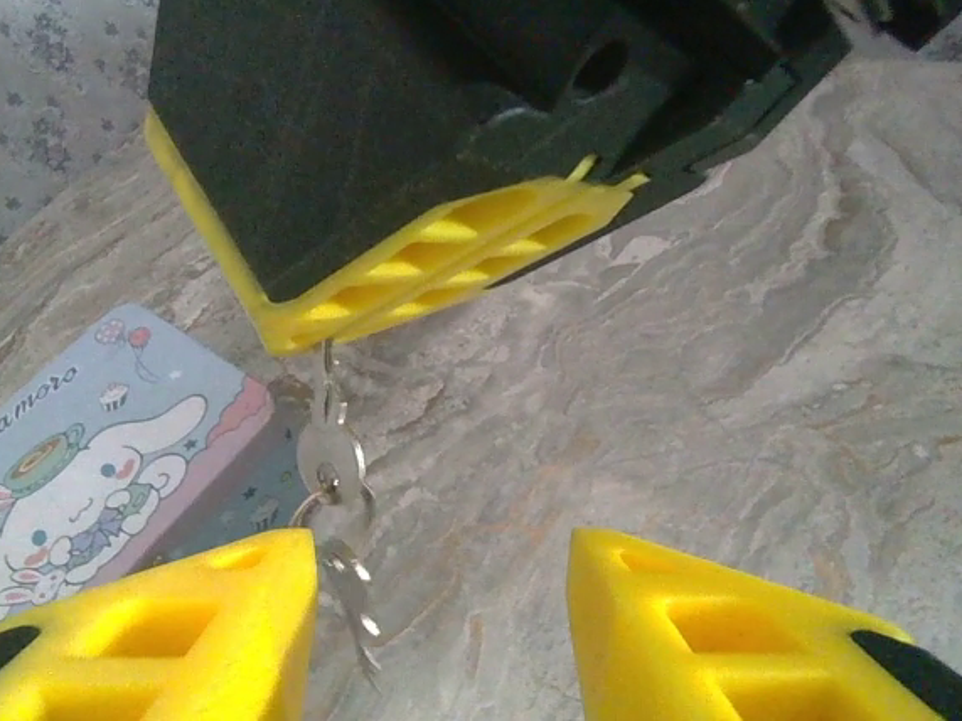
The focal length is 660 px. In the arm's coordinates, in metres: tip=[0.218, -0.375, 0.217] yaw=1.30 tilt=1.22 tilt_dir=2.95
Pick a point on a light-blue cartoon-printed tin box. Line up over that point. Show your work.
Light-blue cartoon-printed tin box: at (140, 452)
Going straight down, the gripper lands: below the image
Gap right in the image ~ -0.155 m
Gap up in the image ~ 0.113 m
Image right, in the arm's axes = (cos(yaw), sin(yaw)) = (cos(1.30), sin(1.30)) = (0.267, 0.964)
Image up, in the arm's axes = (-sin(yaw), cos(yaw)) = (-0.964, 0.267)
Move = gap right * image right + gap up * image up = -0.155 * (0.267, 0.964) + 0.113 * (-0.964, 0.267) = (-0.150, -0.119) m
Goal = tip + move = (0.218, -0.375) + (-0.150, -0.119) = (0.068, -0.494) m
Length of the move = sqrt((-0.150)**2 + (-0.119)**2) = 0.191 m
Lined up before the move (within 0.02 m)? 0.191 >= 0.02, so no
